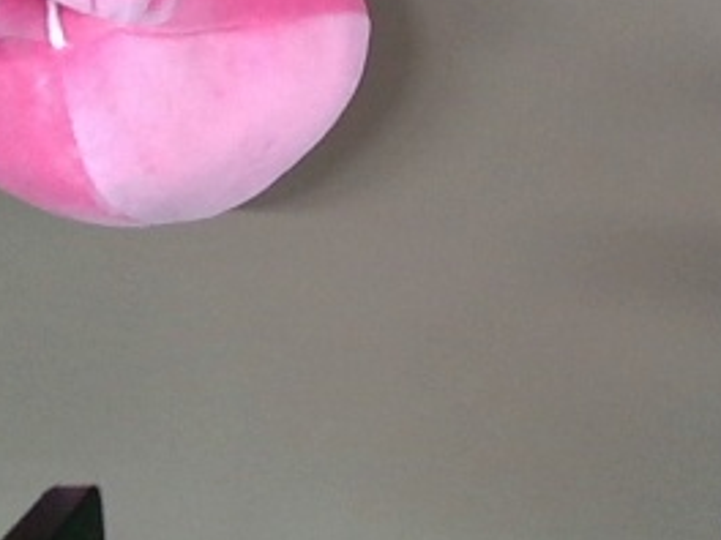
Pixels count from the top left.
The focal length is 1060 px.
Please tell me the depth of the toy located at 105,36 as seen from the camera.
36 cm, roughly.

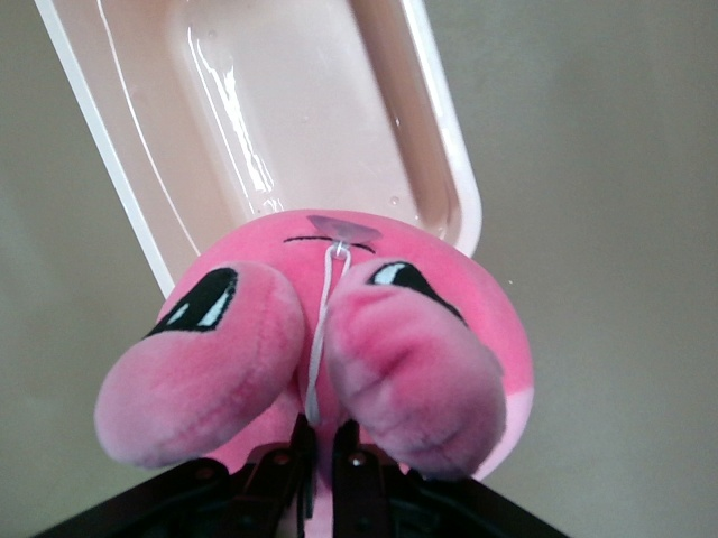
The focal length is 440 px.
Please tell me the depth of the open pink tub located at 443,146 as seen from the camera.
29 cm, roughly.

